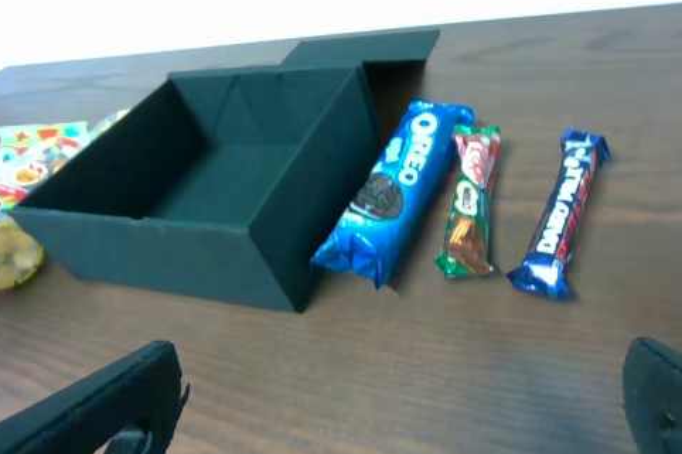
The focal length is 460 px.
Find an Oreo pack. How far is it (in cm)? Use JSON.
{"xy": [360, 251], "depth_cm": 27.4}
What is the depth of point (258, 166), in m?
0.423
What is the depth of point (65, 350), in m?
0.311
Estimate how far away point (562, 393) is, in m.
0.224
